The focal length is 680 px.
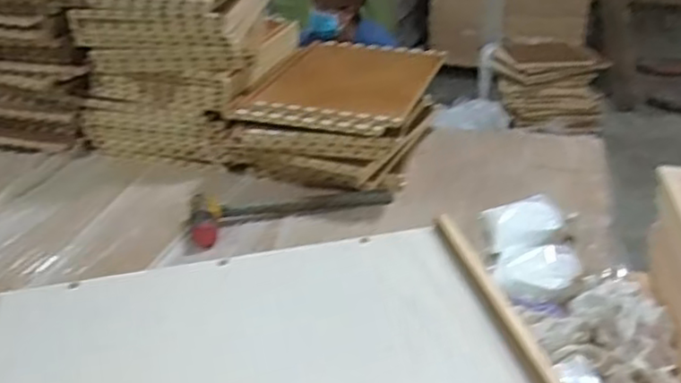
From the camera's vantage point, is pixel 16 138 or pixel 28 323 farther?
pixel 16 138

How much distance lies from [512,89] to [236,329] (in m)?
2.417

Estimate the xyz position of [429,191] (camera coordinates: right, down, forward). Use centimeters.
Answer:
(14.9, 0.1, 113.6)

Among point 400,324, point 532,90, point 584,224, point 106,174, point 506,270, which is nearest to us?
point 400,324

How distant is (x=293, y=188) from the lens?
1160mm

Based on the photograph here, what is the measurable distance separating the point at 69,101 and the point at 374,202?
0.602m

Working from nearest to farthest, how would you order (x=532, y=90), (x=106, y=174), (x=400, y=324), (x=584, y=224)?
(x=400, y=324)
(x=584, y=224)
(x=106, y=174)
(x=532, y=90)

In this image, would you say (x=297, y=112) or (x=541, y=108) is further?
(x=541, y=108)

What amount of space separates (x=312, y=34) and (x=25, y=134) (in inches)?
50.44

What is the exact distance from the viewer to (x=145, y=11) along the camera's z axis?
112.0cm

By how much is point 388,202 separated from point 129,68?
48.9cm

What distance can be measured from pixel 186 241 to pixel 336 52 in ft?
1.612

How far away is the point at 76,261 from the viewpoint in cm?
98.9

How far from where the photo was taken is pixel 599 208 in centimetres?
108.1

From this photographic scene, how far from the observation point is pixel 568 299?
889mm

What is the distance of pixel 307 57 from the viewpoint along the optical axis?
1.272 metres

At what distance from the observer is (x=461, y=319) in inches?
19.30

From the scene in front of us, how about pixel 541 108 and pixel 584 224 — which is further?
pixel 541 108

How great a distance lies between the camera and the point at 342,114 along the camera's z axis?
1.070 m

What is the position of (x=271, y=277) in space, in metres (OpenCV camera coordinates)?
(-0.054, 0.068, 0.536)

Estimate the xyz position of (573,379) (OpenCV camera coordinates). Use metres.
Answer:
(0.254, 0.206, 0.741)

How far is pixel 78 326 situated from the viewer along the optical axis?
0.494 metres

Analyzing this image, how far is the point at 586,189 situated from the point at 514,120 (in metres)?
1.716
